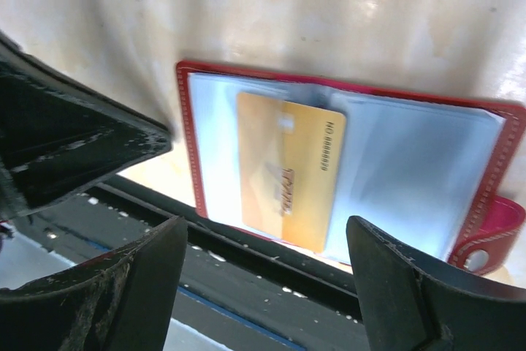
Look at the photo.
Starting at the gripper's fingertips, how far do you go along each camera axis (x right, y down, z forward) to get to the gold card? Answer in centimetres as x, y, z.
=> (1.2, -4.1, 0.2)
